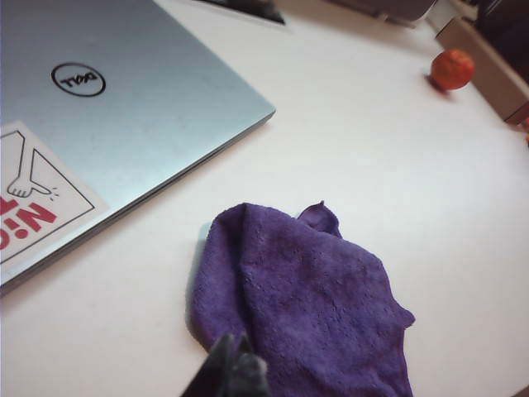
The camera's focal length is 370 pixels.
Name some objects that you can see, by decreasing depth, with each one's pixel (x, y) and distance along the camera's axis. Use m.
- orange fruit: [453, 69]; 0.710 m
- silver laptop: [106, 104]; 0.309 m
- purple cloth: [321, 310]; 0.297 m

